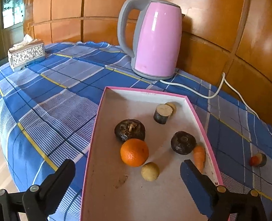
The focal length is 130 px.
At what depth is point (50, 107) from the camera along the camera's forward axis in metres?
0.246

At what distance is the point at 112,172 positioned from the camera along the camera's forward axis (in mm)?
167

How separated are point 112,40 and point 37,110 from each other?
20.62 inches

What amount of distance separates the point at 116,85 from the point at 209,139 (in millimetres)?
256

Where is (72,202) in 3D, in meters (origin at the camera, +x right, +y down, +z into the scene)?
(-0.080, 0.117, 0.127)

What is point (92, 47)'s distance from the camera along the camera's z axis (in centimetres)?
58.3

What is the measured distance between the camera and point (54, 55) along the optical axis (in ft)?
1.630

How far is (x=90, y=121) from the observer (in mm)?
237

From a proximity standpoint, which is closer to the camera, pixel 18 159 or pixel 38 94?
pixel 18 159

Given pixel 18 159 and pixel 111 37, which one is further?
pixel 111 37

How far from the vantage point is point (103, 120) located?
23.2cm

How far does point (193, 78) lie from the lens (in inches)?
17.93

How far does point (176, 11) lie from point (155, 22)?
2.83 inches

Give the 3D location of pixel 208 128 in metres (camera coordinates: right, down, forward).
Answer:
(0.166, 0.039, 0.272)

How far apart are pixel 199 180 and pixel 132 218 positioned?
10.5 centimetres

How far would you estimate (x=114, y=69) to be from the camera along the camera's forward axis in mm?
409
